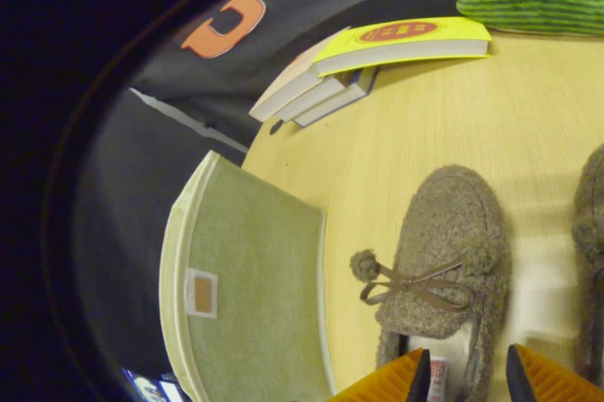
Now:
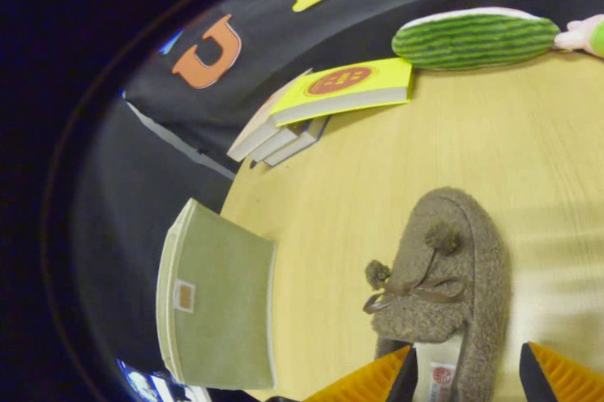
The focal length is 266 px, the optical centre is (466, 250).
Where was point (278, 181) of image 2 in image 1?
[314, 141]
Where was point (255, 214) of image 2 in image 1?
[285, 180]
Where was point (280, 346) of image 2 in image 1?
[340, 346]
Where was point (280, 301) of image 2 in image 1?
[335, 288]
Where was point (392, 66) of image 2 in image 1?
[460, 22]
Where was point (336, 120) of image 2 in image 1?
[390, 73]
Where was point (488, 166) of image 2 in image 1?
out of view
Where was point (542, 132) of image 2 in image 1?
out of view
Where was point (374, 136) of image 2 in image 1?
[453, 88]
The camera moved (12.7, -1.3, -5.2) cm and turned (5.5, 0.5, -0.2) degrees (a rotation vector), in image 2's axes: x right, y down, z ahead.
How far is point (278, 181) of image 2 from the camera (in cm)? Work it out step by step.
Match in image 1: (314, 141)
Lens distortion: too large to triangulate
Estimated depth ≈ 43.7 cm
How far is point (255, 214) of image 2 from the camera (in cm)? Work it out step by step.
Match in image 1: (285, 180)
Lens distortion: too large to triangulate
Estimated depth ≈ 43.8 cm
